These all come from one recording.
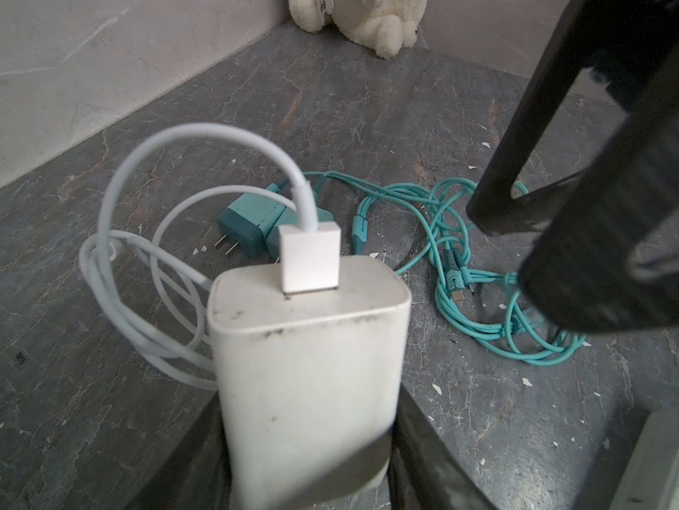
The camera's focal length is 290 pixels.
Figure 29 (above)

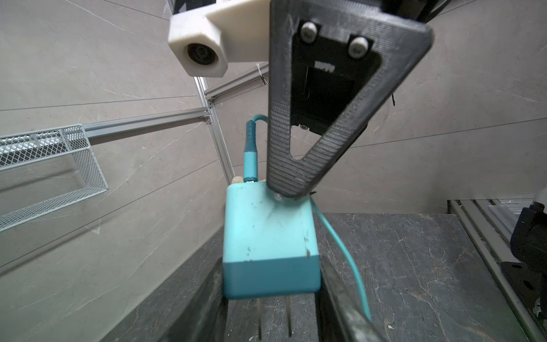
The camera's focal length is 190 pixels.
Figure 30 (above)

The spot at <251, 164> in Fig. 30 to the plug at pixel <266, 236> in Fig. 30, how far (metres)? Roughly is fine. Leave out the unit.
0.04
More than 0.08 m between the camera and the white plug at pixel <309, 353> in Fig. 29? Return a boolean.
False
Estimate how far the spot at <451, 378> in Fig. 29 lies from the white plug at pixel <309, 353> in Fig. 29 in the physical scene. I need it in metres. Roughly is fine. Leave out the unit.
0.17
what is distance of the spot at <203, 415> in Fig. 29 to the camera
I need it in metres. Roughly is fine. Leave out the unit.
0.08
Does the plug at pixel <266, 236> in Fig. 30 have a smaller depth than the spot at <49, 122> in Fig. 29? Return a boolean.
True
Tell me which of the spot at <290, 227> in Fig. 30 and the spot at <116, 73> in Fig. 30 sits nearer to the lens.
spot at <290, 227> in Fig. 30
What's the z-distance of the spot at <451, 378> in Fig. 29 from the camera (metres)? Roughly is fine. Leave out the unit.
0.20
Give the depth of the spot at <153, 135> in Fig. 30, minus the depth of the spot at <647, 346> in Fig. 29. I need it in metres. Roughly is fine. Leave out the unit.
0.36
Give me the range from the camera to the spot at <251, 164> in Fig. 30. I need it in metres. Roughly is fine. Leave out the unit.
0.10
